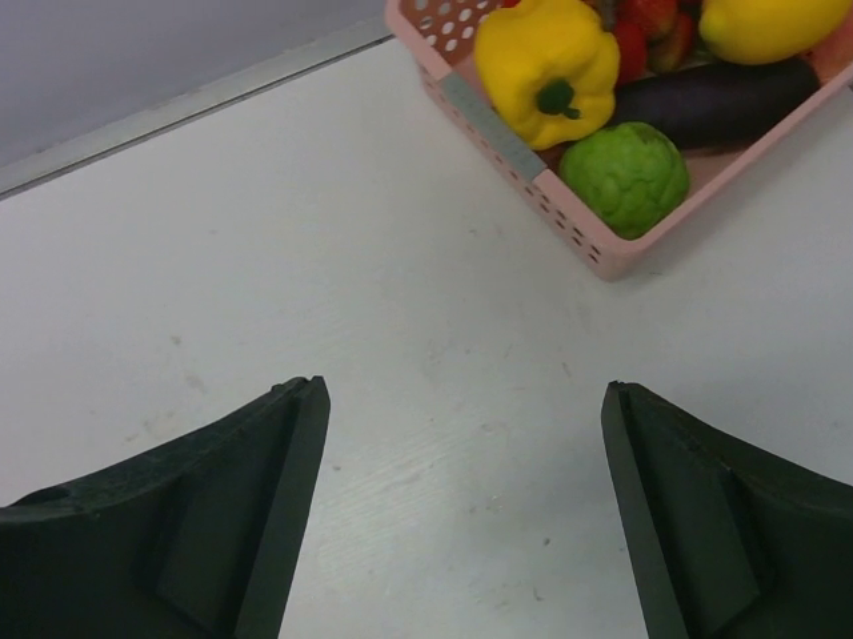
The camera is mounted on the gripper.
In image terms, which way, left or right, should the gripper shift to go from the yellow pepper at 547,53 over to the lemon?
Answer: Right.
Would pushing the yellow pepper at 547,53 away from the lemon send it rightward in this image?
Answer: No.
